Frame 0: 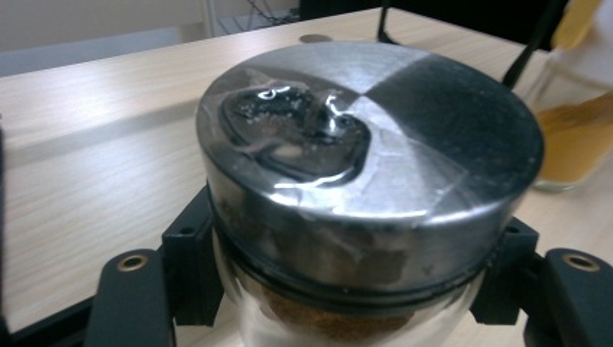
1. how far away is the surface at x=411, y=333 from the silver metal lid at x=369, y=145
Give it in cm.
4.0 centimeters
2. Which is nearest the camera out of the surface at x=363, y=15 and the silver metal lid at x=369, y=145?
The silver metal lid at x=369, y=145
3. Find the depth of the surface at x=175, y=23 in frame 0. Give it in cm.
144.8 centimeters
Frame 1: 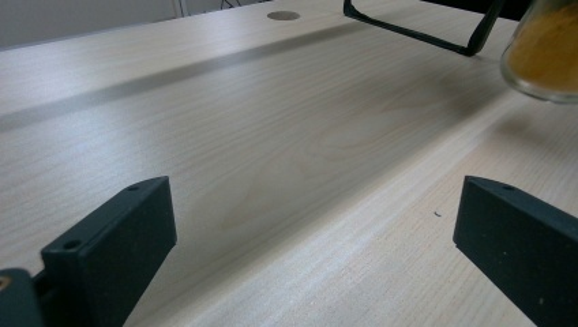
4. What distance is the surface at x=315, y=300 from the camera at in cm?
12.8 centimeters
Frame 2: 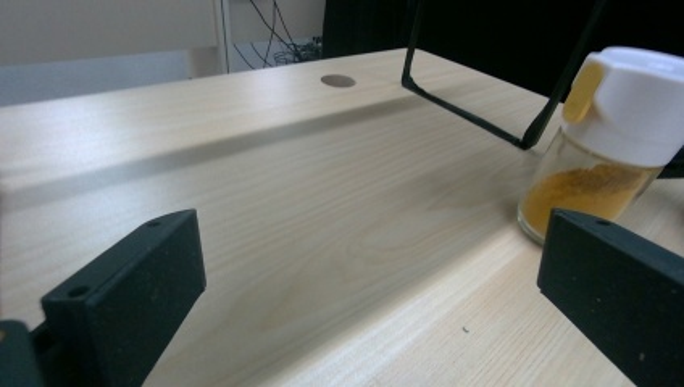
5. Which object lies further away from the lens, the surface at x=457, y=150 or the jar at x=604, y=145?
The surface at x=457, y=150
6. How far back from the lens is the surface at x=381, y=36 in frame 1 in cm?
38.5 centimeters
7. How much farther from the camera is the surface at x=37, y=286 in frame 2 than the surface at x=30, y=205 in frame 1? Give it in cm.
3.3 centimeters
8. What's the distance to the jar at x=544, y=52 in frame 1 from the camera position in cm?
17.8 centimeters
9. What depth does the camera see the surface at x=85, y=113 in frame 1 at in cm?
23.5 centimeters
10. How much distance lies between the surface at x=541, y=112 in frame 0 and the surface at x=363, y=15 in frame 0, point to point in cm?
43.9 centimeters
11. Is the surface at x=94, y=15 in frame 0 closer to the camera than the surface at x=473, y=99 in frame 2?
No
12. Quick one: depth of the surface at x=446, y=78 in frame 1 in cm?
29.5 centimeters
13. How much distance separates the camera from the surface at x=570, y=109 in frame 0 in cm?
19.5 centimeters
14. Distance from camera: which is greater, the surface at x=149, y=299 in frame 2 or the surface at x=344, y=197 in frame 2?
The surface at x=344, y=197 in frame 2
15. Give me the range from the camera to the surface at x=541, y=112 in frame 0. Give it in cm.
21.0 centimeters
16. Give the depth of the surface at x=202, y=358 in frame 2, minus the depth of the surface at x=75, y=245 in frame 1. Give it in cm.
11.4 centimeters
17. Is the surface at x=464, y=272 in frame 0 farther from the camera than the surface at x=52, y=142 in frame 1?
No
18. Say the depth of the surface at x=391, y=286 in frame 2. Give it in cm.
22.2 centimeters
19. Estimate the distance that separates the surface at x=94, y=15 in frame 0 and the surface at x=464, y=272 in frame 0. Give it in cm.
166.7 centimeters
